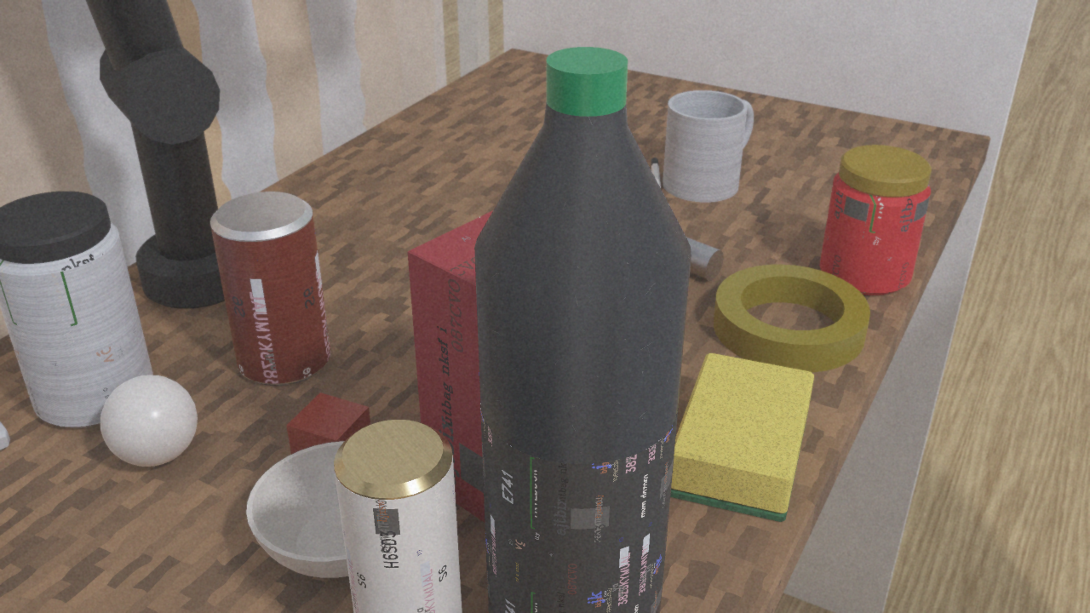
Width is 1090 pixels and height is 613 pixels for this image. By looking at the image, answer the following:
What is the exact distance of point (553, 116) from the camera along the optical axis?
38.9cm

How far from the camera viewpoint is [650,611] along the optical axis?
1.662ft

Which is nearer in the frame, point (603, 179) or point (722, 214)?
point (603, 179)

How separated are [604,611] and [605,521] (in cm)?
5.7

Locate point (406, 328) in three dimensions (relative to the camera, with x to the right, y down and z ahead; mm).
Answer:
(-105, 16, 799)

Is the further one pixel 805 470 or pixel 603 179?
pixel 805 470

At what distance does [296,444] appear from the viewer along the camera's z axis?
0.65 metres

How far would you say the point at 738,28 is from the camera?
3.895 ft

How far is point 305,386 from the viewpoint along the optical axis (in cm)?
73.6

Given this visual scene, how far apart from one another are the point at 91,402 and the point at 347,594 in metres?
0.23

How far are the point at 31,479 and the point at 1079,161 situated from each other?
2878mm

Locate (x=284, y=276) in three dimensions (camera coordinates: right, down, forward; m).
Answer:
(-0.170, -0.020, 0.690)

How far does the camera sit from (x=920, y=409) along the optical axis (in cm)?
130.6

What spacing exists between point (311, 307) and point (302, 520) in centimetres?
16.1

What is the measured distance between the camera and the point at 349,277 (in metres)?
0.86

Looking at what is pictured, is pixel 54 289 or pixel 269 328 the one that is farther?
pixel 269 328

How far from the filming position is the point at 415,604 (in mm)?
489

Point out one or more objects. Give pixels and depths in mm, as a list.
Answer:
- jar [876,218]: 798 mm
- can [272,287]: 690 mm
